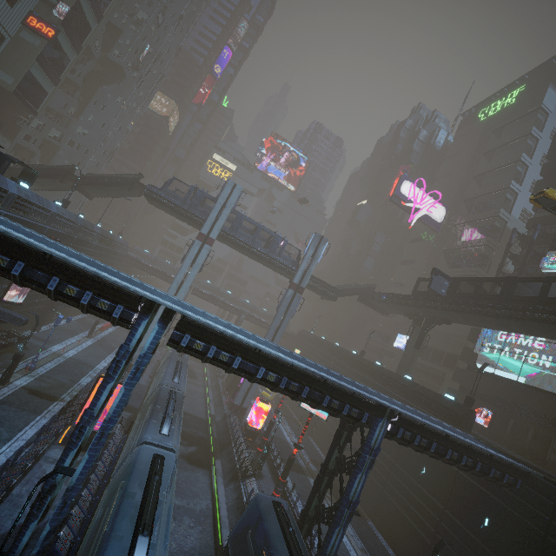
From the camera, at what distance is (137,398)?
1132 inches

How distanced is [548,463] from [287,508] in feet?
82.3

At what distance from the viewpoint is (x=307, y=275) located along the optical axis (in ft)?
130

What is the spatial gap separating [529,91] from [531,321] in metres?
61.2

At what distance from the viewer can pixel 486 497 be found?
66.9 ft

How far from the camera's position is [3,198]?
19500 mm

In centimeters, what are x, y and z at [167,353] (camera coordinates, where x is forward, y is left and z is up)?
(3672, 1463, -993)

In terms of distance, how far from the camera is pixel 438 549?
17703 millimetres

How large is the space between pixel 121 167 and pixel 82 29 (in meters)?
41.7

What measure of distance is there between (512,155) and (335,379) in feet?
211

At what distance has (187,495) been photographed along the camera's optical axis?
2084 cm

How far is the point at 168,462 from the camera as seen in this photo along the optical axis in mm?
14750

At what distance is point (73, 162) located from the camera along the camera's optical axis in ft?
168

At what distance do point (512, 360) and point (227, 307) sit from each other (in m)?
49.5

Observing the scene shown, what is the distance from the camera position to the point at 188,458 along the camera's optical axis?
25125 millimetres

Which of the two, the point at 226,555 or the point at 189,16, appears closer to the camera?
the point at 226,555

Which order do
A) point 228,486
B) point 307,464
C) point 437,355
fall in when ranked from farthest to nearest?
point 437,355, point 307,464, point 228,486

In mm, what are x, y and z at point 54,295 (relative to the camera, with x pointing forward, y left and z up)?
(11773, 9474, -754)

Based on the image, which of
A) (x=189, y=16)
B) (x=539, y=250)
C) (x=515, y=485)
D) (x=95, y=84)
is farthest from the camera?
(x=189, y=16)

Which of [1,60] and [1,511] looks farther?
[1,60]

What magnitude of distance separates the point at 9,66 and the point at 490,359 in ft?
230

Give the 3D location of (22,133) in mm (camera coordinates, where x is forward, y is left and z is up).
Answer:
(49031, 45124, 25512)

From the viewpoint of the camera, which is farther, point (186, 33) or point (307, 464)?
point (186, 33)
